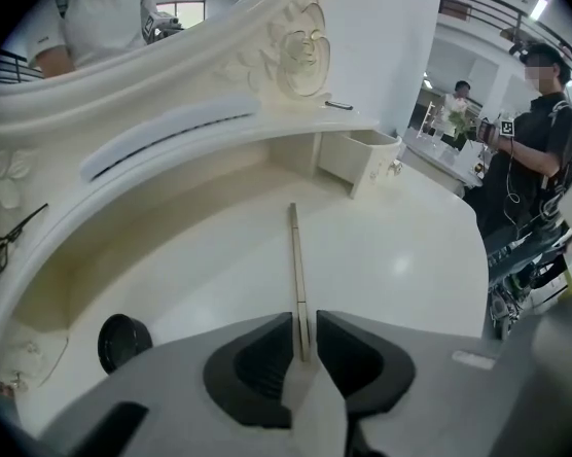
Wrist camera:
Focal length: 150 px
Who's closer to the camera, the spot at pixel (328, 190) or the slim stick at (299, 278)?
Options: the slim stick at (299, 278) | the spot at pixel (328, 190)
the slim stick at (299, 278)
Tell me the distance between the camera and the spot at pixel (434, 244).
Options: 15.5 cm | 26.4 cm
15.5 cm
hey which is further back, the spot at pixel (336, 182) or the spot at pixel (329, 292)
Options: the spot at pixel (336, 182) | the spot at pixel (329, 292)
the spot at pixel (336, 182)
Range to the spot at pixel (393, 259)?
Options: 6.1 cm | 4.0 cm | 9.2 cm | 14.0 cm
14.0 cm
